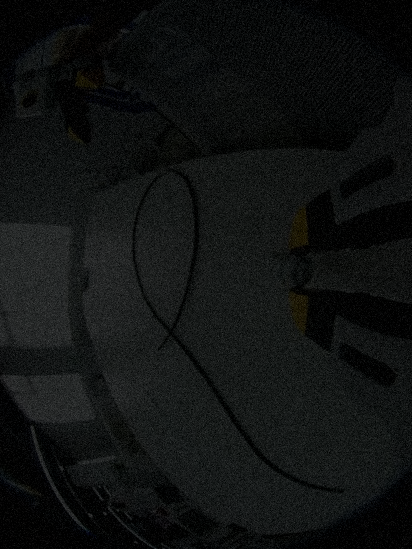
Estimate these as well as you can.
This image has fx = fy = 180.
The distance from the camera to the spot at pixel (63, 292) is 1765 millimeters.
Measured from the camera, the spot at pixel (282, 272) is 113 millimeters away.
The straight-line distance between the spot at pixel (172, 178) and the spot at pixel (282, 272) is 312 millimeters.
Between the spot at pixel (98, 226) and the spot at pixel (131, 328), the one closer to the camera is the spot at pixel (131, 328).
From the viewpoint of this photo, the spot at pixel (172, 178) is 330 millimeters away.
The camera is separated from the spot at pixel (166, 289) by 324 millimeters.
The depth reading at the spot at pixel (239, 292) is 210 millimeters.
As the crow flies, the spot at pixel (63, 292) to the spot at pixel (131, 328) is 2080 millimeters.
